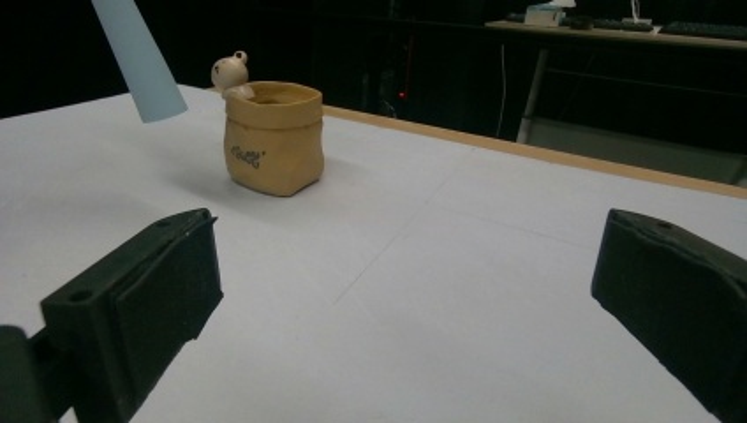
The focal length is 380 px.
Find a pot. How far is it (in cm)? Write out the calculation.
Position in the image: (272, 147)
Opposite edges: (224, 139), (321, 139)
Span in the image = 321 - 224 = 97 px
Real span ≈ 7.9 cm
Depth = focal length * real span / span in the image = 380 * 7.9 / 97 = 30.9 cm
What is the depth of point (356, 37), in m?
1.51
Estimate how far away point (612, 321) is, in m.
0.21
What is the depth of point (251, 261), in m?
0.24
